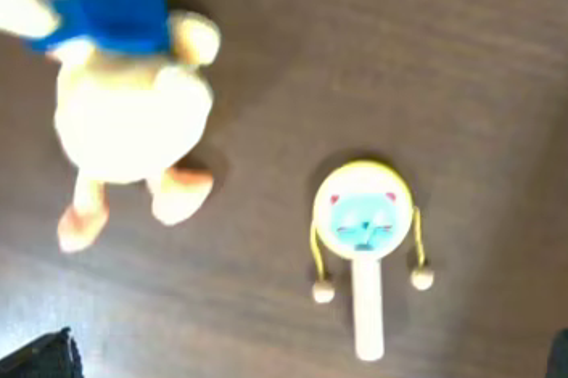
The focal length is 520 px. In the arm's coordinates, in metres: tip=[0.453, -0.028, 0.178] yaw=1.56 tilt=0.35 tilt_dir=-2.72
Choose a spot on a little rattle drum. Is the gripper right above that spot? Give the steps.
Little rattle drum: pixel (364, 213)
Where the gripper would land: (367, 194)
Gap right in the picture ≈ -0.001 m
Gap up in the picture ≈ -0.010 m
Picture right, in the arm's axes = (cos(yaw), sin(yaw)) = (cos(1.56), sin(1.56)) = (0.011, 1.000)
Picture up, in the arm's axes = (-sin(yaw), cos(yaw)) = (-1.000, 0.011)
Move = gap right · picture right + gap up · picture up = -0.001 · (0.011, 1.000) + (-0.010) · (-1.000, 0.011) = (0.010, -0.001) m
Target = tip + move = (0.453, -0.028) + (0.010, -0.001) = (0.463, -0.029) m
Distance to move = √(0.010² + (-0.001)²) = 0.010 m
Lined up (within 0.02 m)? 0.010 < 0.02, so yes
